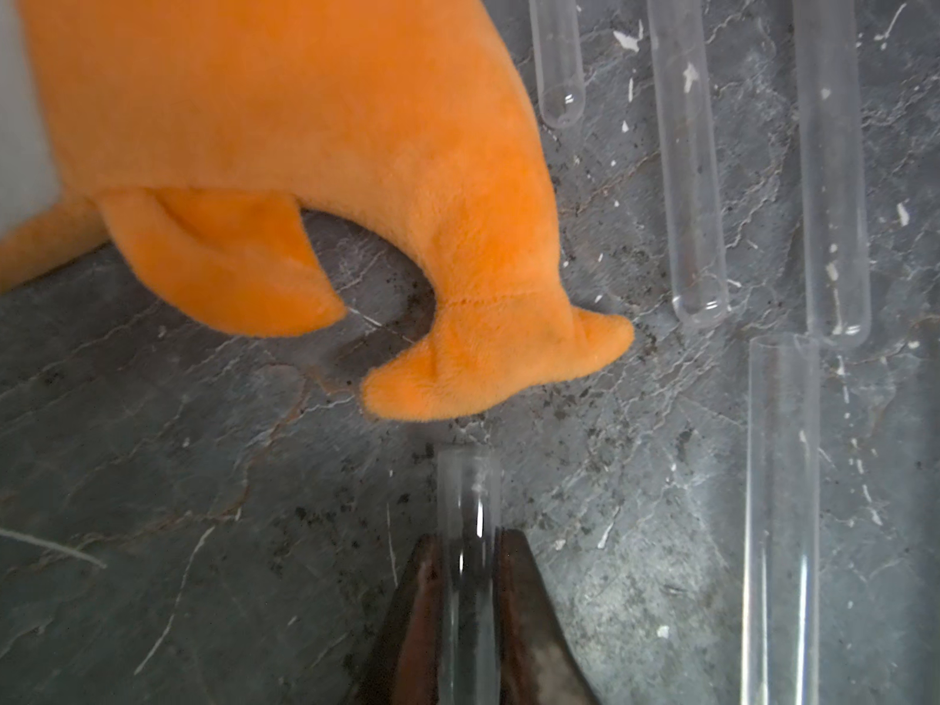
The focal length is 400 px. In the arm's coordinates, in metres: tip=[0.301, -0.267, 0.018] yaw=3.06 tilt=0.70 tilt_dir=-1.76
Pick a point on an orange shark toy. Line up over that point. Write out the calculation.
Orange shark toy: pixel (227, 113)
Where the gripper would land: (470, 554)
Gap right in the image ≈ -0.045 m
Gap up in the image ≈ 0.078 m
Image right, in the arm's axes = (cos(yaw), sin(yaw)) = (cos(3.06), sin(3.06)) = (-0.997, 0.082)
Image up, in the arm's axes = (-sin(yaw), cos(yaw)) = (-0.082, -0.997)
Move = gap right · image right + gap up · image up = -0.045 · (-0.997, 0.082) + 0.078 · (-0.082, -0.997) = (0.038, -0.081) m
Target = tip + move = (0.301, -0.267) + (0.038, -0.081) = (0.339, -0.348) m
Distance to move = √(0.038² + (-0.081)²) = 0.089 m
Lined up already (within 0.02 m)? 0.089 ≥ 0.02, so no
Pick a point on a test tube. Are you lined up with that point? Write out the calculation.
Test tube: pixel (783, 466)
Where the gripper would land: (470, 554)
Gap right in the image ≈ 0.089 m
Gap up in the image ≈ 0.019 m
Image right, in the arm's axes = (cos(yaw), sin(yaw)) = (cos(3.06), sin(3.06)) = (-0.997, 0.082)
Image up, in the arm's axes = (-sin(yaw), cos(yaw)) = (-0.082, -0.997)
Move = gap right · image right + gap up · image up = 0.089 · (-0.997, 0.082) + 0.019 · (-0.082, -0.997) = (-0.090, -0.012) m
Target = tip + move = (0.301, -0.267) + (-0.090, -0.012) = (0.211, -0.279) m
Distance to move = √((-0.090)² + (-0.012)²) = 0.091 m
Lined up (within 0.02 m)? 0.091 ≥ 0.02, so no
